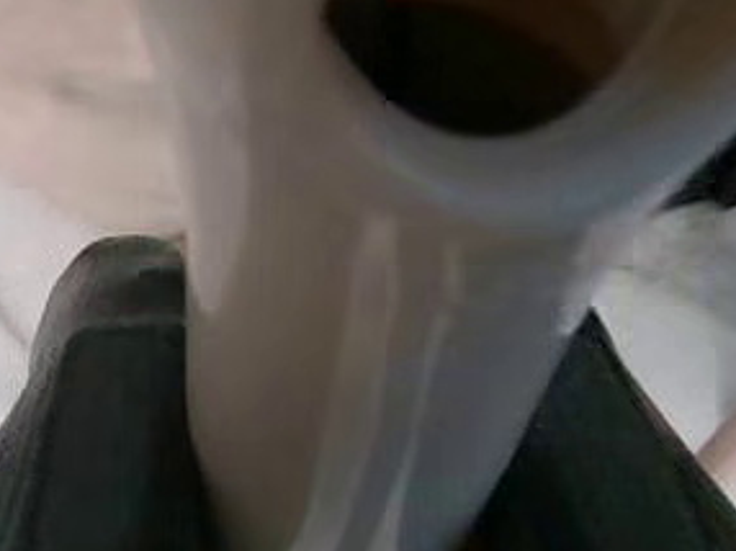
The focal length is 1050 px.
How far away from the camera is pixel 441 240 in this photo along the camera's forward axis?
0.072 meters

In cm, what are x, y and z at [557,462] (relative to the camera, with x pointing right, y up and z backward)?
(1.2, -1.2, -7.3)

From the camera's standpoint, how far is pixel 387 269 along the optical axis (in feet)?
0.234

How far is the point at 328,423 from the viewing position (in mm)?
63

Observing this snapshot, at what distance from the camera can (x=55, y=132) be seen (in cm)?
101.3

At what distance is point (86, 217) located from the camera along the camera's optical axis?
96.8 centimetres

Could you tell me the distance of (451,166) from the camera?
0.235 feet

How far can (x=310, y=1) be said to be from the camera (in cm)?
7.1

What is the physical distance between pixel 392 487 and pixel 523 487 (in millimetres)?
12

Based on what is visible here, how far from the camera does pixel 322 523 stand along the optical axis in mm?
66

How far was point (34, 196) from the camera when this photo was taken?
0.968 meters

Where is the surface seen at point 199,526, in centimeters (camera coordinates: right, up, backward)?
(-1.1, -1.6, -6.8)

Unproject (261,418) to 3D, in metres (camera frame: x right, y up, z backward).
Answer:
(-0.006, -0.008, -0.063)
